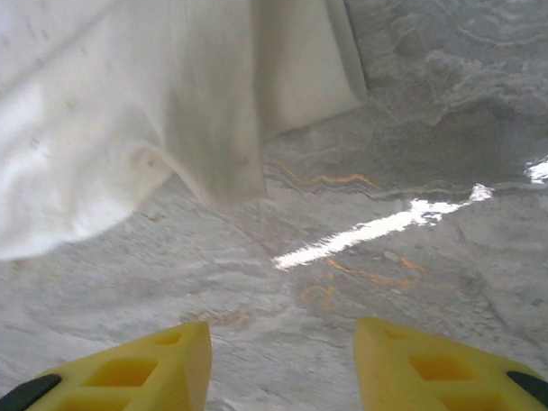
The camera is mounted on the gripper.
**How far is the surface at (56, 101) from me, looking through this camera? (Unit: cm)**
~16.8 cm

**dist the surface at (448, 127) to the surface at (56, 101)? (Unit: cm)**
~17.1 cm

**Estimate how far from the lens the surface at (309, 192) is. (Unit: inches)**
~5.5 in

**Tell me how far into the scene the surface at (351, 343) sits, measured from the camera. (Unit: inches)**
~6.6 in

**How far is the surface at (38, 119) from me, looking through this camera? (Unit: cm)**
~17.7 cm

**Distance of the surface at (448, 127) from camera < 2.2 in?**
no

